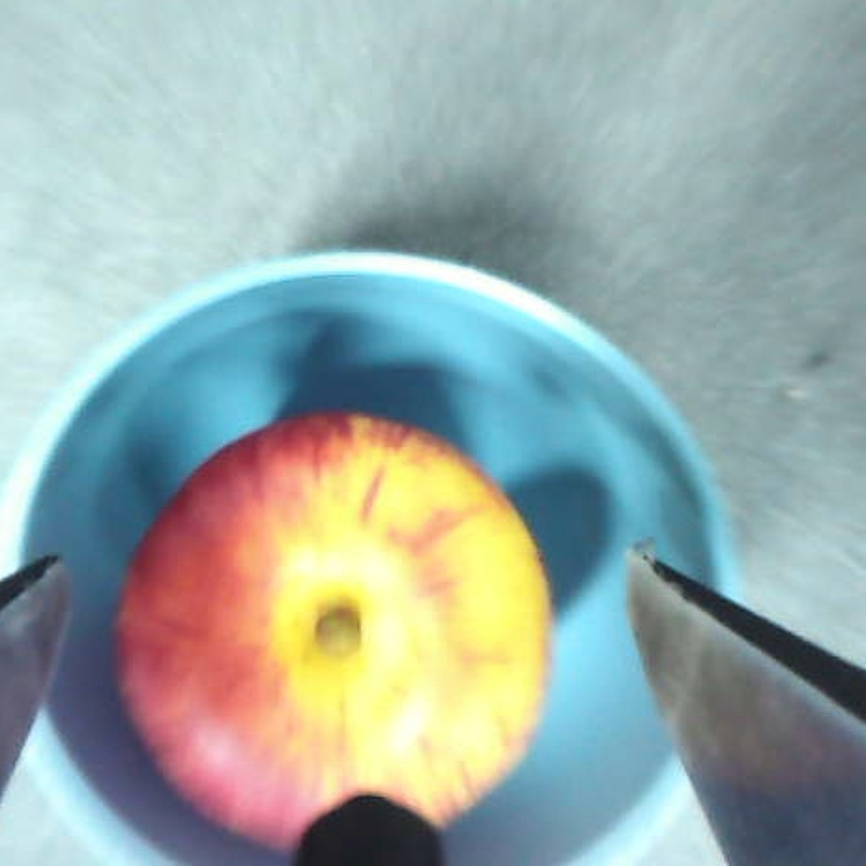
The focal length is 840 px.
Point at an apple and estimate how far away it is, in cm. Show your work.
Pixel: (335, 621)
Opposite edges: (302, 417), (357, 791)
Apparent span = √((357 - 302)² + (791 - 417)²) = 378 px
True span ≈ 5.8 cm
Distance = focal length · true span / apparent span = 840 · 5.8 / 378 = 12.9 cm
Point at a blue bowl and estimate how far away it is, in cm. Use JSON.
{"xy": [440, 346], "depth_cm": 17.2}
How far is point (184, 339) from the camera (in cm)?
15.2
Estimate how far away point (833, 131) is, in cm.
17.1
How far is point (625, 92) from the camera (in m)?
0.172
